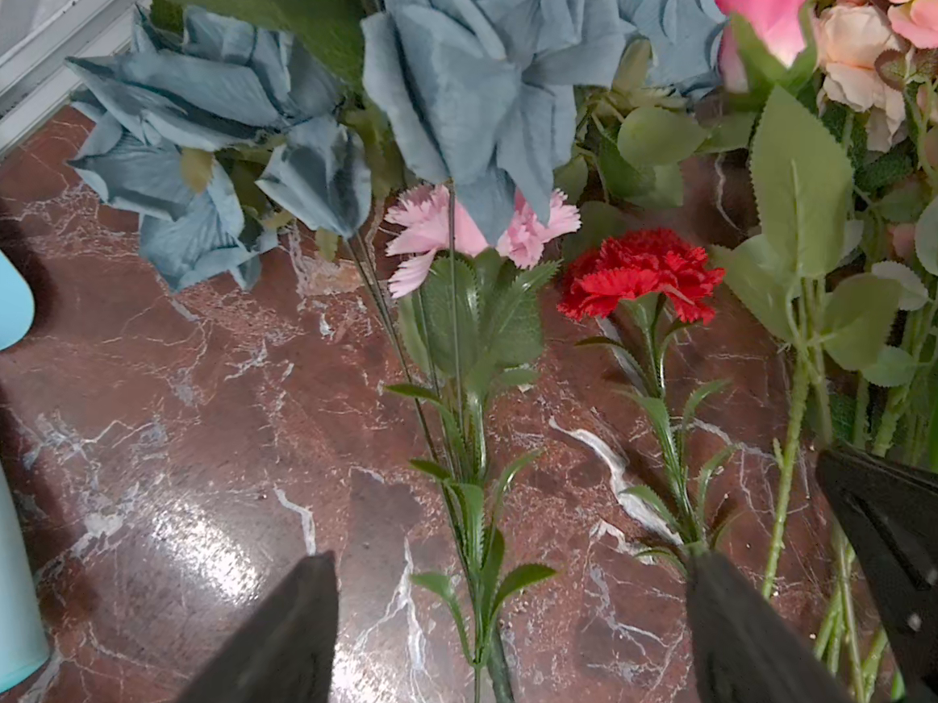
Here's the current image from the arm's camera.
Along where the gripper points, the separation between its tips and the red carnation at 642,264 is 15.3 cm.
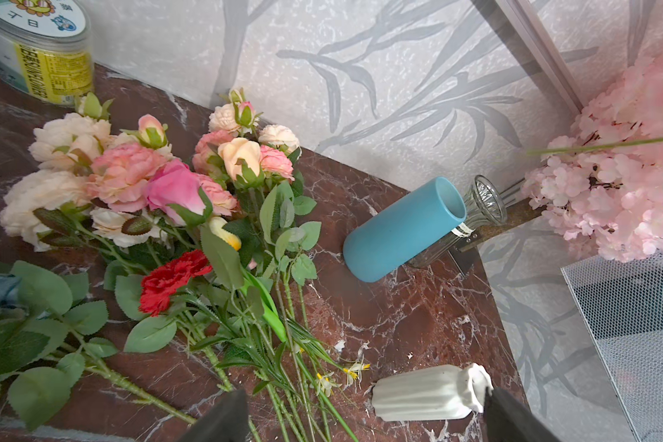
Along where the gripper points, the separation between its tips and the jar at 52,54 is 28.1 cm.
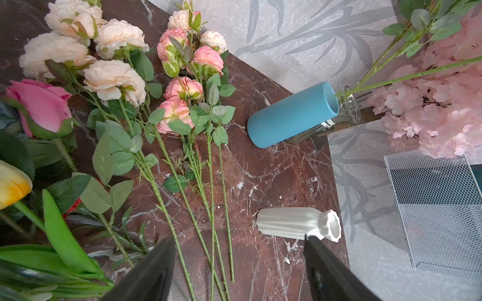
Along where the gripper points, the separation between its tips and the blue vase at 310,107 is 28.3 cm.
